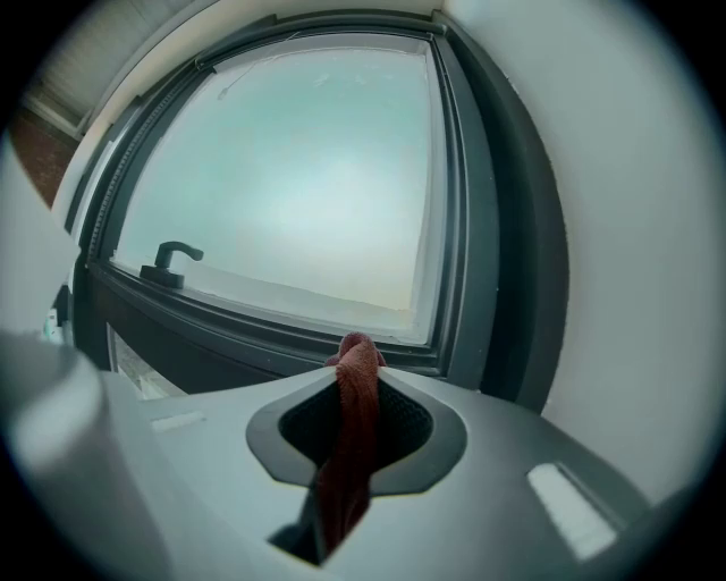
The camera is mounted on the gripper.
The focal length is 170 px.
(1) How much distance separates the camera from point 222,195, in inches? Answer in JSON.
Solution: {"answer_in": 8.2}
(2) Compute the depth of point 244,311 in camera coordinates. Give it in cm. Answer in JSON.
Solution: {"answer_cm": 15.8}
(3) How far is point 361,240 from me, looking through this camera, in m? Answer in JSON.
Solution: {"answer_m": 0.205}
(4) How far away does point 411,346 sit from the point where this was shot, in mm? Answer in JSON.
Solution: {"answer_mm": 144}
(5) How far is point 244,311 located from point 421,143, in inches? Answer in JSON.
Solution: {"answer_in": 13.2}
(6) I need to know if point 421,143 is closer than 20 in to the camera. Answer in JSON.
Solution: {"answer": true}
